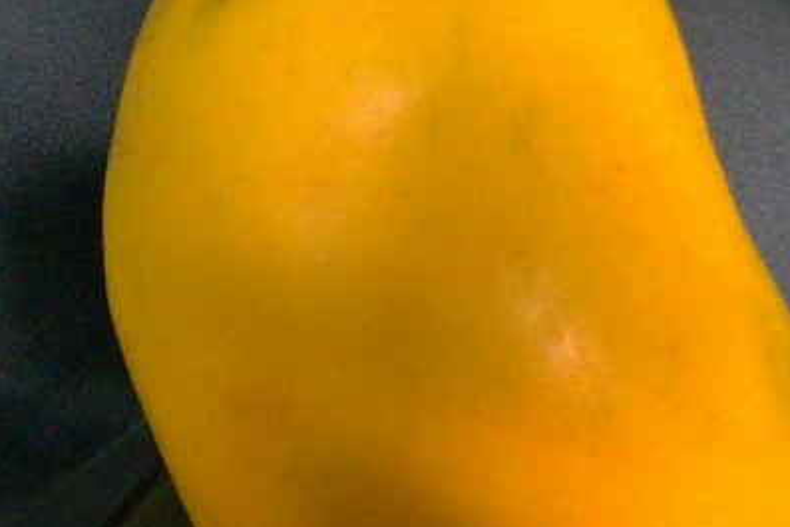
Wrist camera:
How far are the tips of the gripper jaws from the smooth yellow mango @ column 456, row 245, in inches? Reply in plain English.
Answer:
Straight-line range from the fingertips to the smooth yellow mango @ column 456, row 245: 1.8 in.
